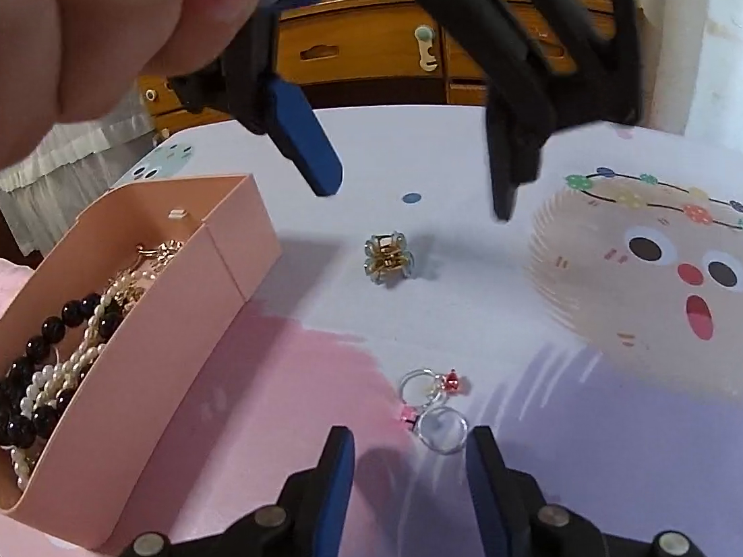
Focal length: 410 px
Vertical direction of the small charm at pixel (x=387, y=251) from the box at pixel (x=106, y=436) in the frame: up
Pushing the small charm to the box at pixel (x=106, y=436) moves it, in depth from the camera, closer
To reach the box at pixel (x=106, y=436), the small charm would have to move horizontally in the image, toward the left.
